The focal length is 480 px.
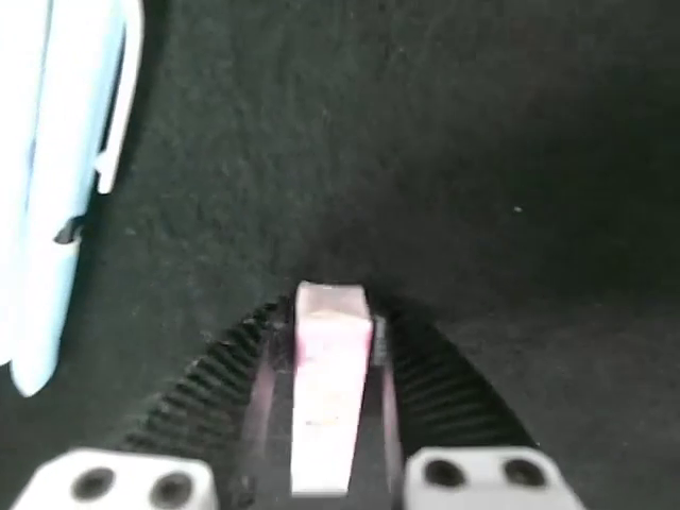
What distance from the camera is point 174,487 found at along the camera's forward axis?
0.076 meters

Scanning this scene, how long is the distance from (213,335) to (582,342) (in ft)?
0.325

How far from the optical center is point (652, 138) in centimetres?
9.2

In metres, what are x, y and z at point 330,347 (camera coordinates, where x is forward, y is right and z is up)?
(0.118, -0.001, -0.024)

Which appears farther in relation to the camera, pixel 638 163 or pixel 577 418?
pixel 577 418

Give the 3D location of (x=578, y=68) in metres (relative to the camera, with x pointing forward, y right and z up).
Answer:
(0.086, 0.043, 0.032)

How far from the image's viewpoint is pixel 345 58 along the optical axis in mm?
90

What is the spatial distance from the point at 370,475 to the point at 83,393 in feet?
0.335

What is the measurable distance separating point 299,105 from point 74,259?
7.2 cm

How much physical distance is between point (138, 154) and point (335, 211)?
45 mm

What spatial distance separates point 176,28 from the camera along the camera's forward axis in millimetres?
90

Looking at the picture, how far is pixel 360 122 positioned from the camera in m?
0.096

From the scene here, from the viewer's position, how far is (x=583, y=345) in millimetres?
124

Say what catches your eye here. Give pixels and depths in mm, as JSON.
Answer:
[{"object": "small pinkish block", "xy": [330, 393], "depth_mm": 127}]

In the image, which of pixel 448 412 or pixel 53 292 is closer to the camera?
pixel 448 412

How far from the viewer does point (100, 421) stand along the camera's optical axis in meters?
0.170

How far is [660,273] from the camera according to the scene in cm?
10.9
